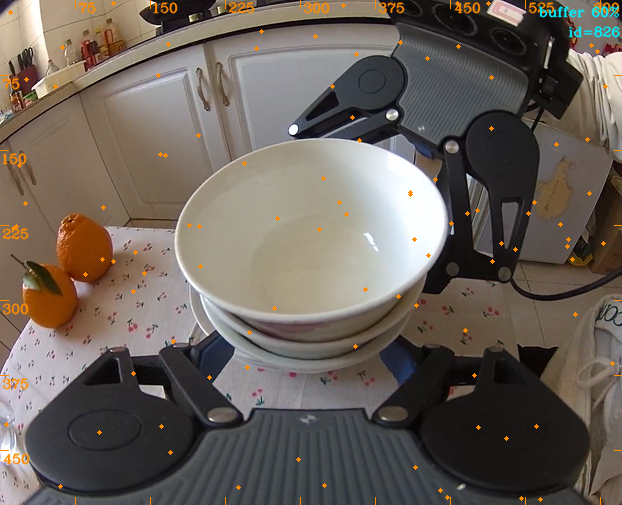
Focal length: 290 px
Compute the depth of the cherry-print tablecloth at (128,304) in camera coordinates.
0.284 metres
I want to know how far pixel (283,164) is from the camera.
0.148 metres
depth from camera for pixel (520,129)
0.103 metres
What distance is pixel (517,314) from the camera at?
0.809 metres
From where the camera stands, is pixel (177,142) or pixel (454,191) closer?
pixel (454,191)
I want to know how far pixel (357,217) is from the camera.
0.150 metres
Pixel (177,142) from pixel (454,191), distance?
0.982 metres
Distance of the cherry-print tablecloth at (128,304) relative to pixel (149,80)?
0.812 metres
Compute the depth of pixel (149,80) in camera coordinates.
0.693 metres
